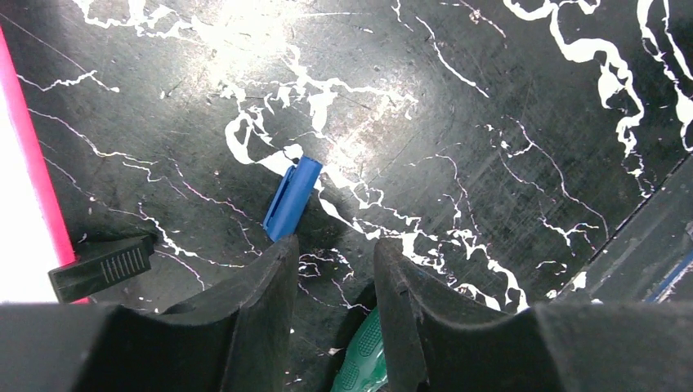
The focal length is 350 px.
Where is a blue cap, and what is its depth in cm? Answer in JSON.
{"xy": [292, 196], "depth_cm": 16.0}
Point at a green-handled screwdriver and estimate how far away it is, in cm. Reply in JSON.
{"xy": [362, 376], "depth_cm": 17.6}
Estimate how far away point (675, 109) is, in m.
0.207
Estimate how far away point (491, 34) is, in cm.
17.1
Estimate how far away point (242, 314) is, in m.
0.068
